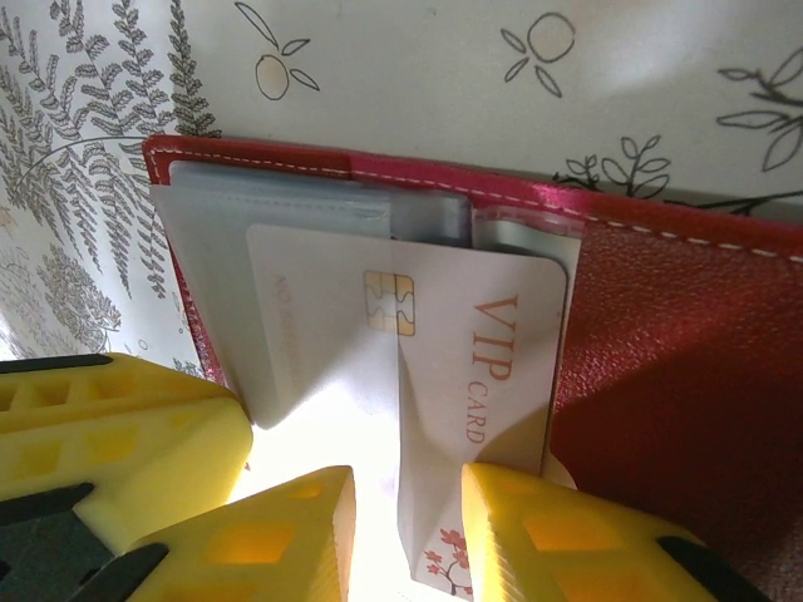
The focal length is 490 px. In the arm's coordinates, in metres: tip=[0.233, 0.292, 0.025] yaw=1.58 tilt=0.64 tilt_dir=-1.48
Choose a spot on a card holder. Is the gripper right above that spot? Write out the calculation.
Card holder: pixel (679, 410)
Where the gripper would land: (427, 469)
Offset right in the image: about 0.038 m
Offset up in the image: about 0.031 m
Image right, in the arm's axes = (cos(yaw), sin(yaw)) = (cos(1.58), sin(1.58)) = (-0.009, 1.000)
Image up, in the arm's axes = (-sin(yaw), cos(yaw)) = (-1.000, -0.009)
Move = offset right * image right + offset up * image up = 0.038 * (-0.009, 1.000) + 0.031 * (-1.000, -0.009) = (-0.031, 0.038) m
New position = tip + move = (0.233, 0.292) + (-0.031, 0.038) = (0.202, 0.330) m
Length of the move = sqrt((-0.031)^2 + 0.038^2) = 0.049 m
Lined up (within 0.02 m)? 0.049 >= 0.02, so no
